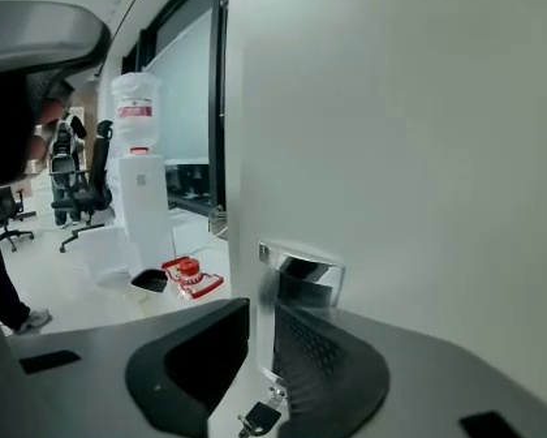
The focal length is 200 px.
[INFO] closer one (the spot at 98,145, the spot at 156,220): spot at 156,220
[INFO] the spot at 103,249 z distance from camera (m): 1.09
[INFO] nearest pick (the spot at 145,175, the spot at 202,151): spot at 145,175
